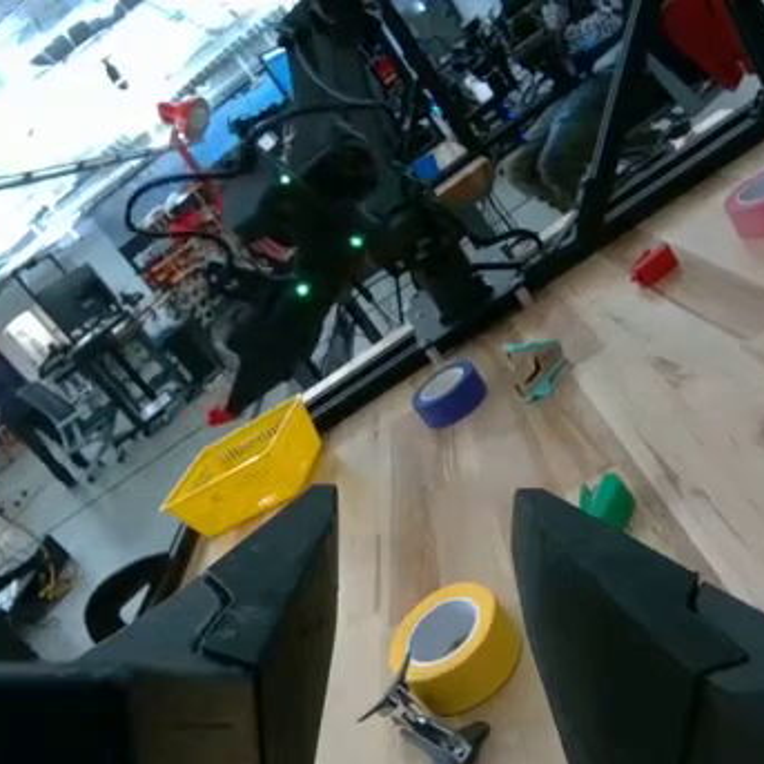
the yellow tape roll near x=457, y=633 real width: 5.6 cm
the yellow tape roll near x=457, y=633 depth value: 35.0 cm
